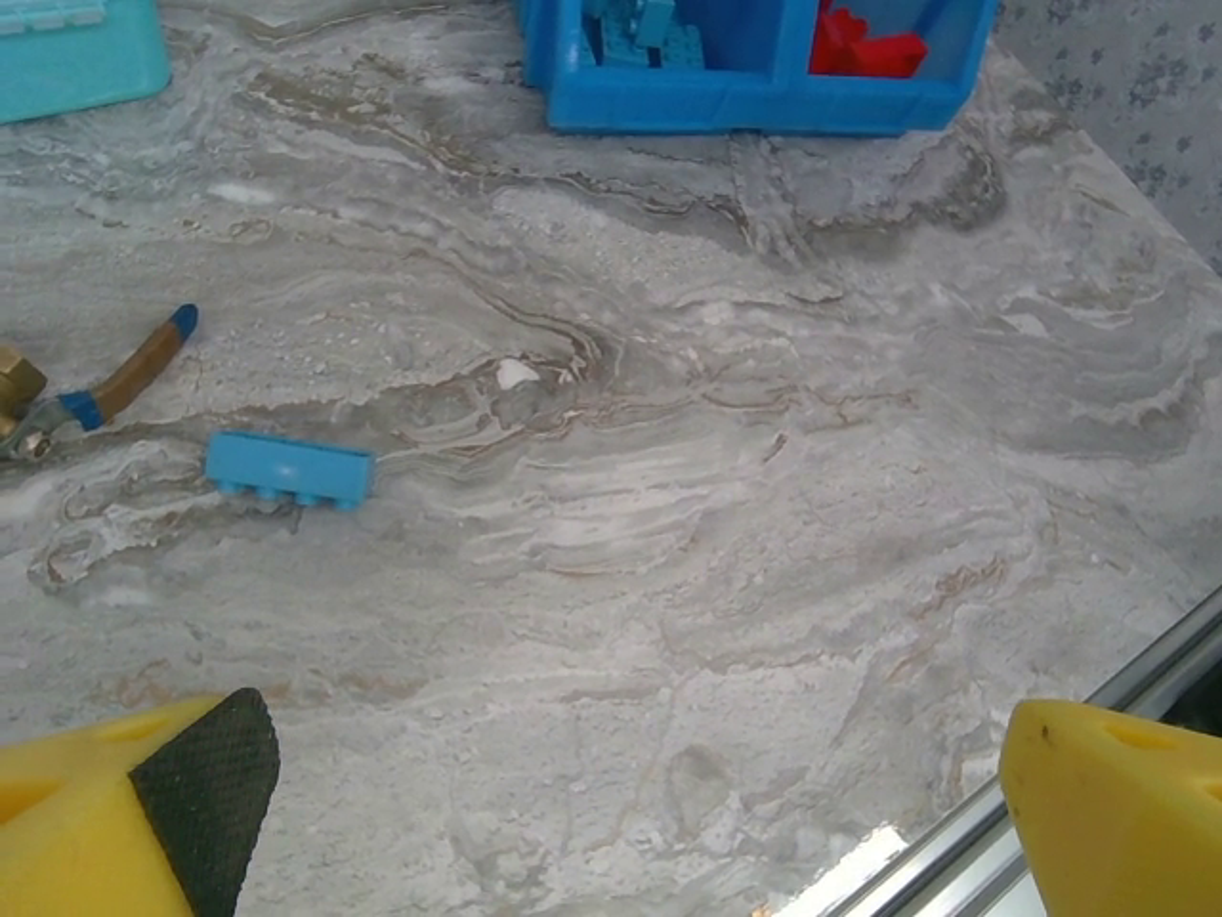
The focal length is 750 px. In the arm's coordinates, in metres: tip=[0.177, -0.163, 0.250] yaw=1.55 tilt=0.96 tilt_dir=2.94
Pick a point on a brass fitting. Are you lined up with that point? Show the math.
Brass fitting: pixel (23, 383)
Spot straight below the gripper: (482, 820)
Gap right in the image: about -0.205 m
Gap up in the image: about 0.158 m
Image right, in the arm's axes = (cos(yaw), sin(yaw)) = (cos(1.55), sin(1.55)) = (0.021, 1.000)
Image up, in the arm's axes = (-sin(yaw), cos(yaw)) = (-1.000, 0.021)
Move = gap right * image right + gap up * image up = -0.205 * (0.021, 1.000) + 0.158 * (-1.000, 0.021) = (-0.162, -0.202) m
Goal = tip + move = (0.177, -0.163) + (-0.162, -0.202) = (0.015, -0.365) m
Distance to move = sqrt((-0.162)^2 + (-0.202)^2) = 0.259 m
Lined up (within 0.02 m)? 0.259 >= 0.02, so no
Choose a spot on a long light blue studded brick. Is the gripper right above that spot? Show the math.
Long light blue studded brick: pixel (277, 467)
Spot straight below the gripper: (482, 820)
Gap right in the image: about -0.099 m
Gap up in the image: about 0.129 m
Image right, in the arm's axes = (cos(yaw), sin(yaw)) = (cos(1.55), sin(1.55)) = (0.021, 1.000)
Image up, in the arm's axes = (-sin(yaw), cos(yaw)) = (-1.000, 0.021)
Move = gap right * image right + gap up * image up = -0.099 * (0.021, 1.000) + 0.129 * (-1.000, 0.021) = (-0.131, -0.096) m
Goal = tip + move = (0.177, -0.163) + (-0.131, -0.096) = (0.046, -0.259) m
Distance to move = sqrt((-0.131)^2 + (-0.096)^2) = 0.162 m
Lined up (within 0.02 m)? 0.162 >= 0.02, so no
